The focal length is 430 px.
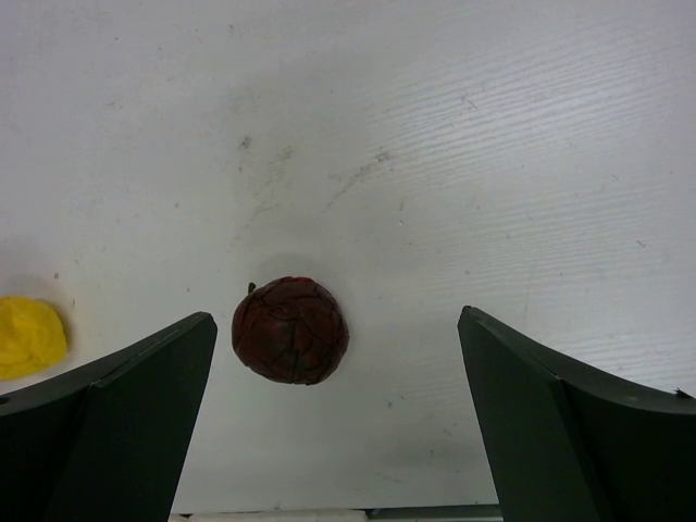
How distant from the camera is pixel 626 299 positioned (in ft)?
0.82

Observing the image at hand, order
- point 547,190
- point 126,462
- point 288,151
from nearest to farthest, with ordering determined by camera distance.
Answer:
point 126,462 → point 547,190 → point 288,151

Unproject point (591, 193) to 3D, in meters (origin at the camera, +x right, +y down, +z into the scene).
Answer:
(0.141, -0.042, 0.249)

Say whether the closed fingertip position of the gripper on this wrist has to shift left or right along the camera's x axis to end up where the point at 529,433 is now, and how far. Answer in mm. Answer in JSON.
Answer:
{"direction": "right", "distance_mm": 43}

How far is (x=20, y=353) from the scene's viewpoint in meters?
0.31

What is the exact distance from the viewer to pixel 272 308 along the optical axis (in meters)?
0.24

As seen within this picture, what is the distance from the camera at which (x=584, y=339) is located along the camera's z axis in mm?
257

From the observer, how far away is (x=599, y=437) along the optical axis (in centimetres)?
6.3

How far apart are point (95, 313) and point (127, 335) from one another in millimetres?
34

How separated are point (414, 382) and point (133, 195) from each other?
9.80 inches

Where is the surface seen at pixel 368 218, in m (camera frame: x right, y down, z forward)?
(0.012, -0.031, 0.282)

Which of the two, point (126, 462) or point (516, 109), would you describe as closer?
point (126, 462)

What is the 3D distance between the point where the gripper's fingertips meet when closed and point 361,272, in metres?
0.14

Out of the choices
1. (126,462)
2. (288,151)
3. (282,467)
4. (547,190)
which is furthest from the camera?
(282,467)

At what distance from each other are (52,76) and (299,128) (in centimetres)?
21.2

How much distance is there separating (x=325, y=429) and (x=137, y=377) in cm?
22.6

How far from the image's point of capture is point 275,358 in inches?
9.51

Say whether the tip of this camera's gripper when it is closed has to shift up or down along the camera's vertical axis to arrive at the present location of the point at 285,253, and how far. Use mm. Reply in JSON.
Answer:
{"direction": "up", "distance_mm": 27}

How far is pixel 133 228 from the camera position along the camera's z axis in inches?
12.83

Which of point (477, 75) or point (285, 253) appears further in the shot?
point (285, 253)

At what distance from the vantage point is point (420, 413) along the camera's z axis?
285 millimetres

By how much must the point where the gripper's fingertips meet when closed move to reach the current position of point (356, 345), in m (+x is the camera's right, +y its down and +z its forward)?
(0.009, 0.035, 0.142)

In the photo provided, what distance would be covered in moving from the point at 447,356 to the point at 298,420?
11.7 centimetres

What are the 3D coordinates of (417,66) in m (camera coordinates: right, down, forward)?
(0.042, -0.124, 0.266)

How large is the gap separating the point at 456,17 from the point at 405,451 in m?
0.28

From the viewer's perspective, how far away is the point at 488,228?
0.26 metres
